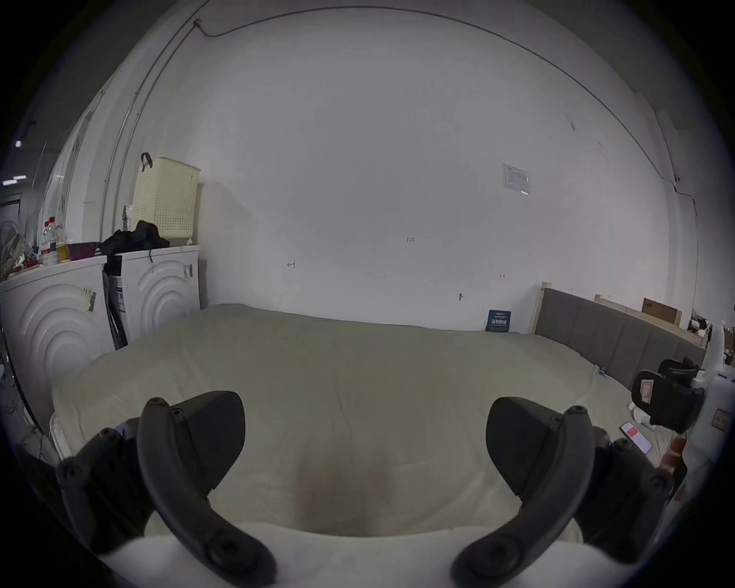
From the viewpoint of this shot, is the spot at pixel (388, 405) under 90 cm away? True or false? True.
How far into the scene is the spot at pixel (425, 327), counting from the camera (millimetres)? About 1257 mm.
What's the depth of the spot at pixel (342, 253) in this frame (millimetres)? About 1175 mm.
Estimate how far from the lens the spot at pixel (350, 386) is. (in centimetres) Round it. About 58 cm.
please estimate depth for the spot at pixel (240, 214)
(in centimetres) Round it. About 112 cm.
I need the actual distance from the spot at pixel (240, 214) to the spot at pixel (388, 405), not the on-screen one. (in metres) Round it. About 1.29 m.
